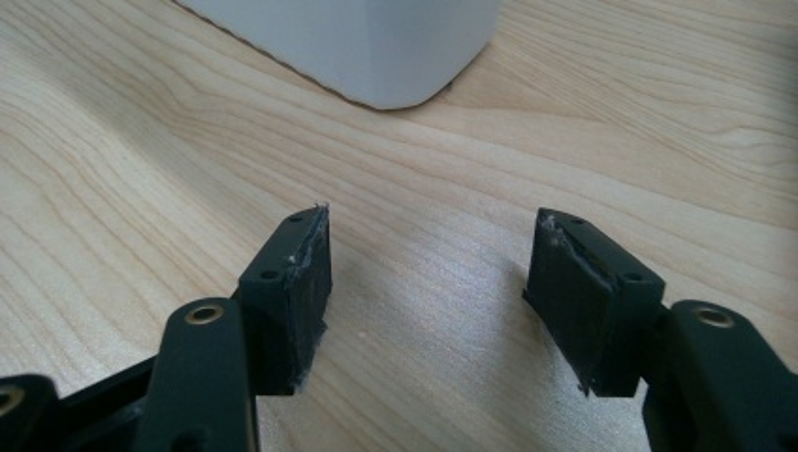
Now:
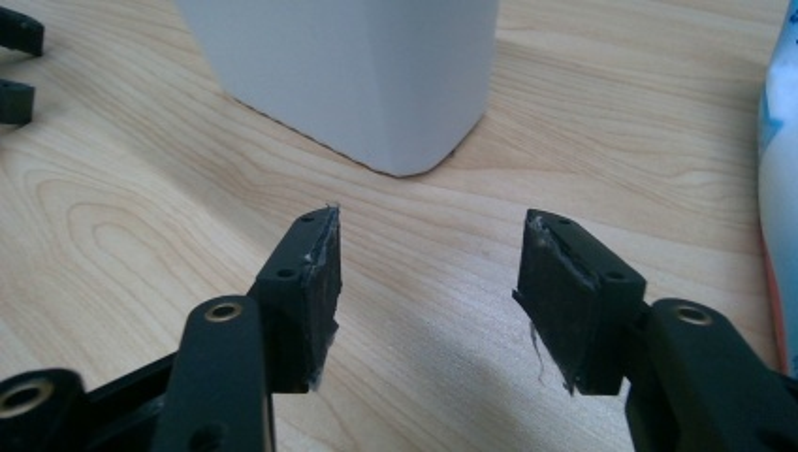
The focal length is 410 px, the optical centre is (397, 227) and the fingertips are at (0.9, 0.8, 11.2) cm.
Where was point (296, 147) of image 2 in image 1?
[247, 65]
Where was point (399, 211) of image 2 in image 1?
[379, 155]
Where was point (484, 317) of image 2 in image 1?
[486, 297]
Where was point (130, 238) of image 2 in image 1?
[7, 168]
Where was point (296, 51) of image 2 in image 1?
out of view
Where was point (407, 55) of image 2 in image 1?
out of view
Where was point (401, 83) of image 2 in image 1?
out of view
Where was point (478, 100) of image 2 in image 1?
[484, 28]
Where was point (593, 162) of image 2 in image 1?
[623, 110]
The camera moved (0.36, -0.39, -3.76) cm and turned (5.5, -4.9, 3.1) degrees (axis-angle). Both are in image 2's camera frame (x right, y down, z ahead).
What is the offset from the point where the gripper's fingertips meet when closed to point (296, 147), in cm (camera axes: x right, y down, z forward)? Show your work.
Same point in image 1: (247, 65)
Lens distortion: small
Corrected for the turn = (247, 65) rotated by (-5.5, 4.9, -3.1) degrees = (283, 119)
Disparity in y = 119 - 147 = -28 px
Pixels from centre = 119 - 227 = -108 px
Depth = (focal length · move down - pixels from centre · move ahead) / disparity = (410 · (-0.39) - (-108) · (-3.76)) / (-28) = (-159.9 - 406.08) / (-28) = -565.98 / (-28) = 20.2 cm
Right of the camera = (x - centre x) · depth / focal length = (296 - 397) · 20.2 / 410 = -5.0 cm
Down from the camera = (y - centre y) · depth / focal length = (147 - 227) · 20.2 / 410 = -3.9 cm
Offset = (right, down, depth) - fingertips = (-5.0, -3.9, 20.2) - (0.9, 0.8, 11.2) = (-5.9, -4.7, 9.0) cm
Is that point where the fingertips would close? no
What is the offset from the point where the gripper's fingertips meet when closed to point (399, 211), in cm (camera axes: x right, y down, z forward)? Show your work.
Same point in image 1: (379, 155)
Lens distortion: small
Corrected for the turn = (379, 155) rotated by (-5.5, 4.9, -3.1) degrees = (411, 195)
Disparity in y = 195 - 211 = -16 px
Pixels from centre = 195 - 227 = -32 px
Depth = (focal length · move down - pixels from centre · move ahead) / disparity = (410 · (-0.39) - (-32) · (-3.76)) / (-16) = (-159.9 - 120.32) / (-16) = -280.22 / (-16) = 17.5 cm
Right of the camera = (x - centre x) · depth / focal length = (399 - 397) · 17.5 / 410 = 0.1 cm
Down from the camera = (y - centre y) · depth / focal length = (211 - 227) · 17.5 / 410 = -0.7 cm
Offset = (right, down, depth) - fingertips = (0.1, -0.7, 17.5) - (0.9, 0.8, 11.2) = (-0.8, -1.5, 6.3) cm
Is that point where the fingertips would close? no
